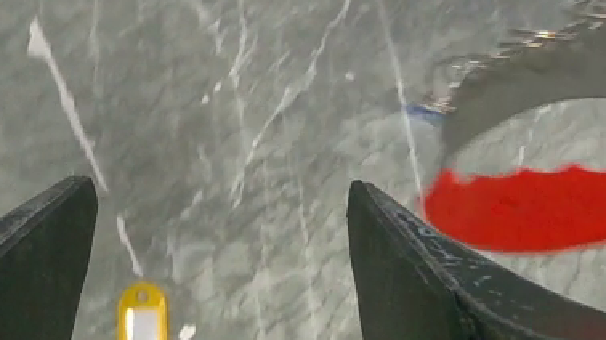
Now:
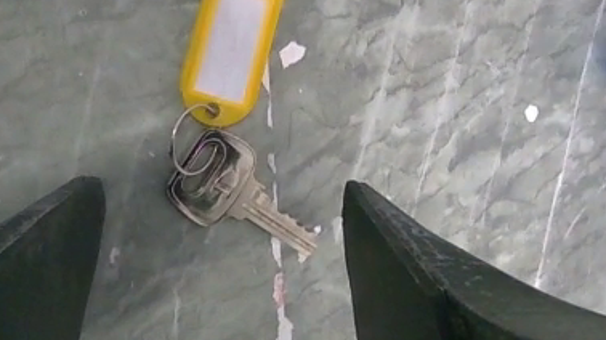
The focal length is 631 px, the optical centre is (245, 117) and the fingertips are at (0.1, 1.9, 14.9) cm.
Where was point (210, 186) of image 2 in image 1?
out of view
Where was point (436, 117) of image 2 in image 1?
[312, 332]
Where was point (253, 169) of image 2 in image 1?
out of view
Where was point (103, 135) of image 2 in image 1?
out of view
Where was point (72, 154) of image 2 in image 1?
out of view
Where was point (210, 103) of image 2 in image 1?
out of view
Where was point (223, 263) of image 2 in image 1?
out of view
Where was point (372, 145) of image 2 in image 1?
out of view
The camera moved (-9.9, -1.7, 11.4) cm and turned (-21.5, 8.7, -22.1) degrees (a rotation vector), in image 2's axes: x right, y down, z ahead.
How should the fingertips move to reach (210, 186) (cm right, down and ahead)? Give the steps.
In image 1: out of view, so can't triangulate
Estimated depth ≈ 17.0 cm
Right of the camera = (x - centre x) * depth / focal length = (210 - 245) * 17.0 / 631 = -0.9 cm
Down from the camera = (y - centre y) * depth / focal length = (186 - 117) * 17.0 / 631 = 1.9 cm
Offset = (right, down, depth) - fingertips = (-0.9, 1.9, 17.0) - (0.1, 1.9, 14.9) = (-1.0, 0.0, 2.1) cm
Between the fingers? maybe
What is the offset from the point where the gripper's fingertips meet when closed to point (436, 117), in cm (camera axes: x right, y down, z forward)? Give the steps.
In image 1: (312, 332)
Lens distortion: small
Corrected for the turn = (312, 332) rotated by (21.5, -8.7, 22.1) degrees = (179, 84)
Disparity in x = 179 - 436 = -257 px
Pixels from centre = 179 - 245 = -66 px
Depth = (focal length * move right - pixels from centre * move ahead) / disparity = (631 * (-9.9) - (-66) * 11.4) / (-257) = (-6246.9 - (-752.4)) / (-257) = -5494.5 / (-257) = 21.4 cm
Right of the camera = (x - centre x) * depth / focal length = (436 - 245) * 21.4 / 631 = 6.5 cm
Down from the camera = (y - centre y) * depth / focal length = (117 - 117) * 21.4 / 631 = 0.0 cm
Offset = (right, down, depth) - fingertips = (6.5, 0.0, 21.4) - (0.1, 1.9, 14.9) = (6.4, -1.9, 6.5) cm
Between the fingers? no
